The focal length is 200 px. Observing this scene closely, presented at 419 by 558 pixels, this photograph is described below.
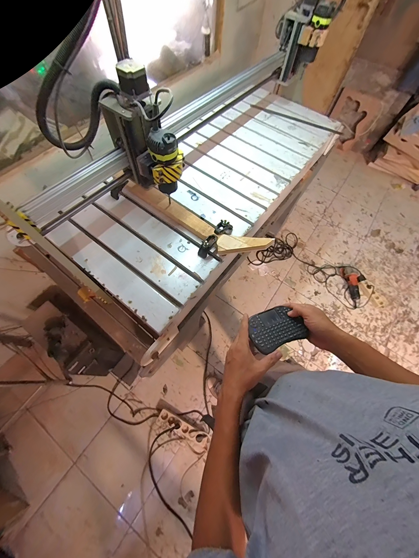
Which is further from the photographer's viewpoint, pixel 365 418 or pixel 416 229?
pixel 416 229

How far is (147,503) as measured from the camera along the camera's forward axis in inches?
39.82

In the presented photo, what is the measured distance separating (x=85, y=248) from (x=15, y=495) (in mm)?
1270

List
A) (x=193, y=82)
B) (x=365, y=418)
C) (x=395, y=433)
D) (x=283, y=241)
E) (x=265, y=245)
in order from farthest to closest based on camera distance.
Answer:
1. (x=283, y=241)
2. (x=193, y=82)
3. (x=265, y=245)
4. (x=365, y=418)
5. (x=395, y=433)

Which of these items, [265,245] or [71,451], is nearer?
[265,245]

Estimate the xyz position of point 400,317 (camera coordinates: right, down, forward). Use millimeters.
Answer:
(1362, 271, 1476)

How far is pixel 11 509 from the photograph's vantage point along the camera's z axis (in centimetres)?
99.4

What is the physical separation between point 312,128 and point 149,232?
103.0cm

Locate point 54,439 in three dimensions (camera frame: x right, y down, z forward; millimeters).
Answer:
(-810, 836, 1083)

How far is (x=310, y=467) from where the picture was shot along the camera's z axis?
0.689 ft

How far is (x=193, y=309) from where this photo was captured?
30.58 inches

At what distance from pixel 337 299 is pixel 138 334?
141.7 centimetres

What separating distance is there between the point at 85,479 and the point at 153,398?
456mm

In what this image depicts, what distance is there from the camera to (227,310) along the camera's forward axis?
4.758ft

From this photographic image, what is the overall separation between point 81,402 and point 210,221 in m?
1.213

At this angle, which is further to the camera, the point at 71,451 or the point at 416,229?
the point at 416,229

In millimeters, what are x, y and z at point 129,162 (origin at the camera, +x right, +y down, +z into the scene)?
(-241, -352, 608)

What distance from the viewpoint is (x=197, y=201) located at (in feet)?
2.621

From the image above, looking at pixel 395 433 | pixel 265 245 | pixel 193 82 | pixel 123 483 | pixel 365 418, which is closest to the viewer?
pixel 395 433

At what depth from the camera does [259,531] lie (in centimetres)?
22.9

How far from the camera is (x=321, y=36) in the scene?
831 millimetres

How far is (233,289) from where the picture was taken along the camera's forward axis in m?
1.508

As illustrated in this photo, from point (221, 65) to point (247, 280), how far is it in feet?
4.658
